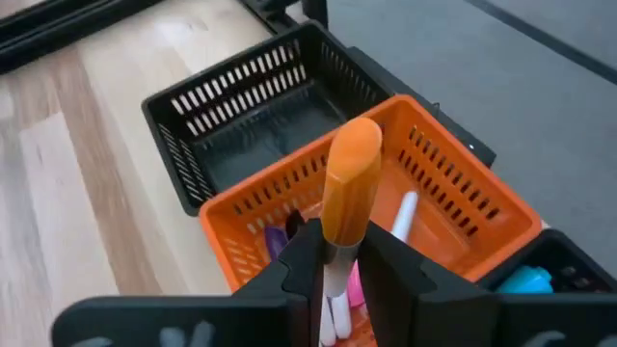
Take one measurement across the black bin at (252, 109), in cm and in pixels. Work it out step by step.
True size ≈ 15.5 cm
Edge pixels: (164, 161), (346, 50)
Size in pixels = √((346 - 164)² + (161 - 50)²) = 213 px
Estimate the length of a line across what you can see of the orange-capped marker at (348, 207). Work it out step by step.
True size ≈ 1.2 cm
Edge pixels: (323, 204), (370, 210)
Size in pixels = √((370 - 323)² + (210 - 204)²) = 47 px
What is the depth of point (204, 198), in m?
0.215
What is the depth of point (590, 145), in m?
1.139
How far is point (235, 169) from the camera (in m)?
0.259
